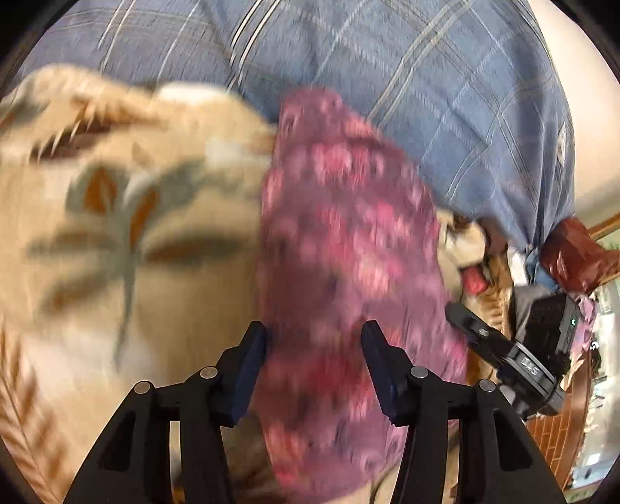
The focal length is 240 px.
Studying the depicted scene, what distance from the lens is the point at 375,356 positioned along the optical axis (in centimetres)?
9.2

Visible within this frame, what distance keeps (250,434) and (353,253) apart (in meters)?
0.125

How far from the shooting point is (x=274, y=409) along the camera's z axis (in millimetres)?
104

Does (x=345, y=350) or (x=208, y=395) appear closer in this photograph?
(x=208, y=395)

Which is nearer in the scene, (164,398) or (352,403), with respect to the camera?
(164,398)

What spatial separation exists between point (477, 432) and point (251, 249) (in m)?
0.156

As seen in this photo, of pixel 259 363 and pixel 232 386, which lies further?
pixel 259 363

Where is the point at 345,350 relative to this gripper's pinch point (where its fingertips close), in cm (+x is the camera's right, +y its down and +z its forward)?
(1.8, 1.0, -1.7)

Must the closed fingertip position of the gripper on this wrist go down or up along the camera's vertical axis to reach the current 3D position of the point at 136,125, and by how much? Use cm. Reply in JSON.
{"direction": "up", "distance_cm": 14.7}

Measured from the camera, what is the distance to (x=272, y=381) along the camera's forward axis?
0.109m

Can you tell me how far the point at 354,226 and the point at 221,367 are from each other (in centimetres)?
10.9

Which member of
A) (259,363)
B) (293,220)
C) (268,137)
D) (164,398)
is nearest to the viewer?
(164,398)

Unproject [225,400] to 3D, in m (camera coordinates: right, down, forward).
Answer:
(-0.028, 0.046, 0.066)

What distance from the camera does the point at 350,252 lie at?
5.35 inches

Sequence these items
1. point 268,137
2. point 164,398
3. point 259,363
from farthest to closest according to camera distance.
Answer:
point 268,137 → point 259,363 → point 164,398

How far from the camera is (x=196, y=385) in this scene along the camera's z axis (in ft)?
0.219

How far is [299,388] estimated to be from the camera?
10.5cm

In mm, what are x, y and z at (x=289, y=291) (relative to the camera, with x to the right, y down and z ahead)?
(-11, 16, 125)

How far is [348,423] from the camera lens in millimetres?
99

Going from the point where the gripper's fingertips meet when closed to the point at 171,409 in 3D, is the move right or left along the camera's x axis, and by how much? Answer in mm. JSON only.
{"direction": "left", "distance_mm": 47}

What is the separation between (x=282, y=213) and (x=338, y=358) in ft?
0.295

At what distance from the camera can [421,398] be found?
0.061 metres

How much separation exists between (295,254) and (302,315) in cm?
3.4

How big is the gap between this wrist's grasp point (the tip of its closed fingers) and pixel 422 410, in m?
0.083

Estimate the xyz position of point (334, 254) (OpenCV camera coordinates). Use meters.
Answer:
(0.013, -0.004, 0.132)

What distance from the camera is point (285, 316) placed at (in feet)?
0.394

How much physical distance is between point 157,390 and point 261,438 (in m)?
0.080
